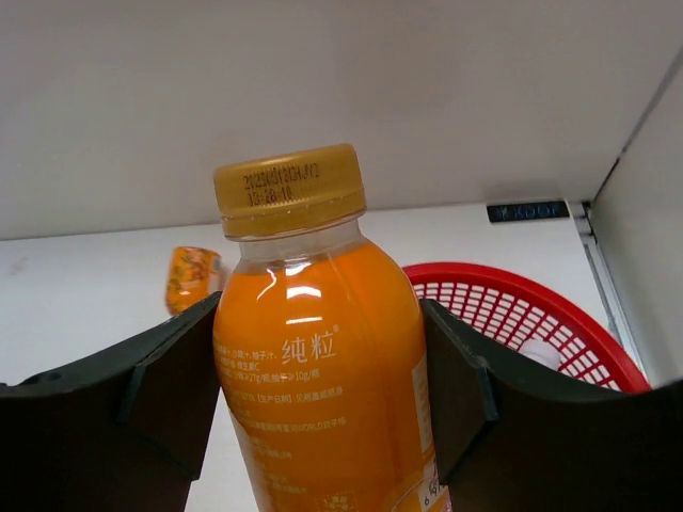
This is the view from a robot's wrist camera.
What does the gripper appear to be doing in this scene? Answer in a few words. Holding up a bottle
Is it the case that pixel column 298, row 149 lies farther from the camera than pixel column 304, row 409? yes
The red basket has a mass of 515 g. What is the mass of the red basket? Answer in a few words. 515 g
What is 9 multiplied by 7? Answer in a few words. 63
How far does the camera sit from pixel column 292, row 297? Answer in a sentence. Its depth is about 4.3 inches.
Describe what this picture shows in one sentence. Two dark gripper fingers hold a bottle of orange drink with a gold-coloured cap above a white surface, with a red perforated basket and a small orange object behind it.
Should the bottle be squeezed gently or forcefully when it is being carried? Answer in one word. Gently
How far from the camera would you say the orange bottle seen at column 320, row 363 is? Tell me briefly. Somewhere near 4.1 inches.
